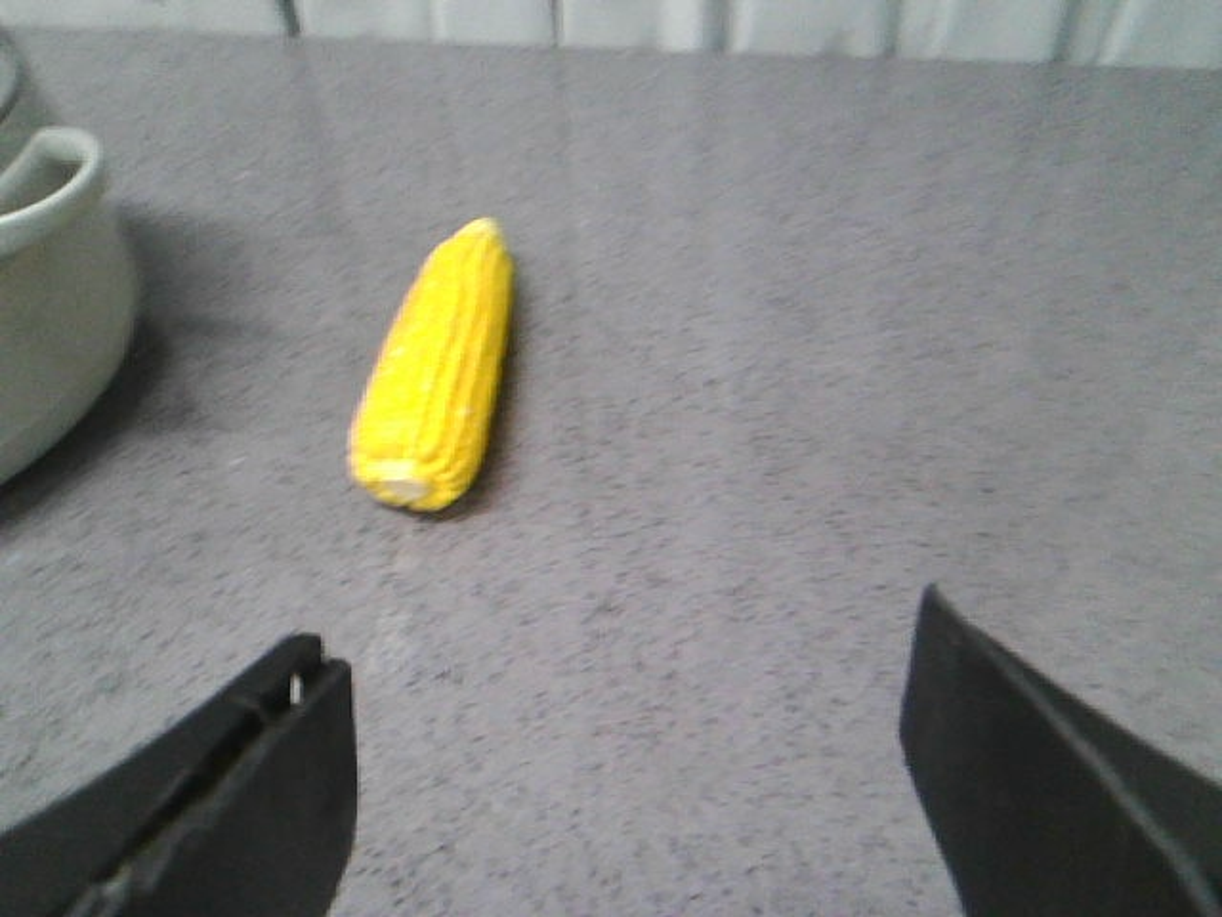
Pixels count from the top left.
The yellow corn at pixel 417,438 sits 35.6 cm from the camera.
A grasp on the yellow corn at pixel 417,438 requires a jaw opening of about 4.9 cm.
